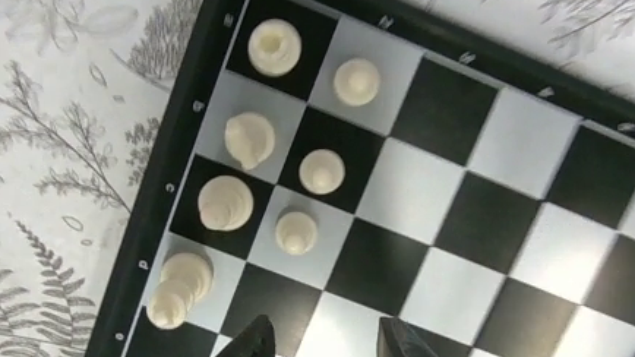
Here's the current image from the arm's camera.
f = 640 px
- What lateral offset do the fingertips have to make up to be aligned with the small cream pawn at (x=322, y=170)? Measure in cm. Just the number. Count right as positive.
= -0.2
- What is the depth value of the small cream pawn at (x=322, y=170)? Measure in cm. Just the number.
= 22.8
